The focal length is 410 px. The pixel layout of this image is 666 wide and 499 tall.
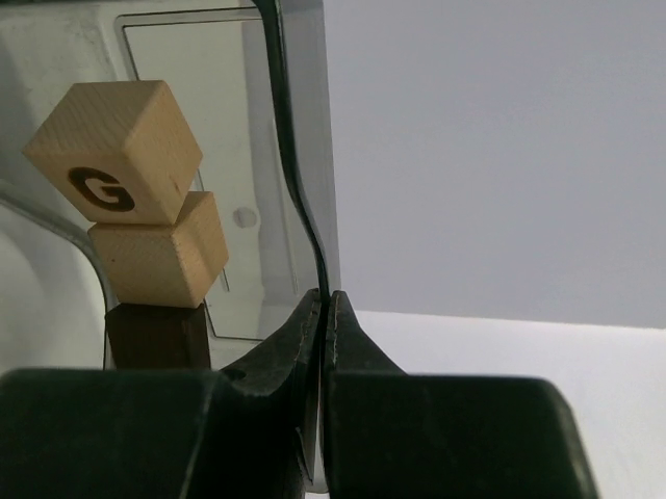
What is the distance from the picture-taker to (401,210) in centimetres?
64.3

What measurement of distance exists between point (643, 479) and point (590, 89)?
58.4cm

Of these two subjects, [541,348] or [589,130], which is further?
[541,348]

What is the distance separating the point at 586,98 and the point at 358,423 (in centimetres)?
57.8

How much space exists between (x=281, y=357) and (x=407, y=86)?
1.580 ft

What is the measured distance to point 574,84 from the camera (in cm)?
48.2

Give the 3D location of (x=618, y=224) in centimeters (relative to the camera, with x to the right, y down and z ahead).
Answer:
(41.6, -3.5, 60.8)

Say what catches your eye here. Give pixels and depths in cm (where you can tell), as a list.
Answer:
- wood block tower (146,224): 9.6 cm
- dark brown cube (156,335): 10.6 cm
- grey translucent bin (297,156)

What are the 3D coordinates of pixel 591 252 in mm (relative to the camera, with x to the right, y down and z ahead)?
(401, 8, 651)

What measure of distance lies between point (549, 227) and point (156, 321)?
64.1 cm

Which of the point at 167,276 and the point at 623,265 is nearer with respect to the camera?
the point at 167,276

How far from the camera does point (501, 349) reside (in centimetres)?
75.4

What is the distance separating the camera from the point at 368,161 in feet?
1.91

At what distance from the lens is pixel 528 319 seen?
0.78 meters

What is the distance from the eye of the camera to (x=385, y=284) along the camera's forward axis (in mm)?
773

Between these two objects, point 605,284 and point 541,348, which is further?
point 541,348

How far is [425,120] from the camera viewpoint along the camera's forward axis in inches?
20.98

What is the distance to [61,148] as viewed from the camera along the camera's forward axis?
81mm
